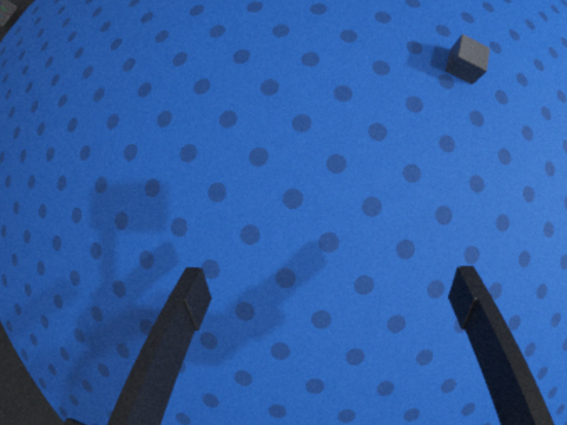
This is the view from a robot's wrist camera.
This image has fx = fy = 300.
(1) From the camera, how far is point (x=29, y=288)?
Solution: Seen from the camera, point (x=29, y=288) lies at a depth of 24.3 centimeters.
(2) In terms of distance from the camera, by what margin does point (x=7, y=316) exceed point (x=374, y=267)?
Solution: The depth gap between point (x=374, y=267) and the farther point (x=7, y=316) is 4.0 centimeters.
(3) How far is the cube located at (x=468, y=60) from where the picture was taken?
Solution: The cube located at (x=468, y=60) lies at roughly 18.2 centimeters from the camera.
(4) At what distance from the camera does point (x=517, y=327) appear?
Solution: From the lens, point (x=517, y=327) is about 19.0 centimeters away.
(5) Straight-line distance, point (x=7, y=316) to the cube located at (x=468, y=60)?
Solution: Measured point to point, point (x=7, y=316) and the cube located at (x=468, y=60) are 55.3 centimeters apart.
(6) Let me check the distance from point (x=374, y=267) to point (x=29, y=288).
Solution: Taking depth into account, point (x=374, y=267) and point (x=29, y=288) are 35.7 centimeters apart.
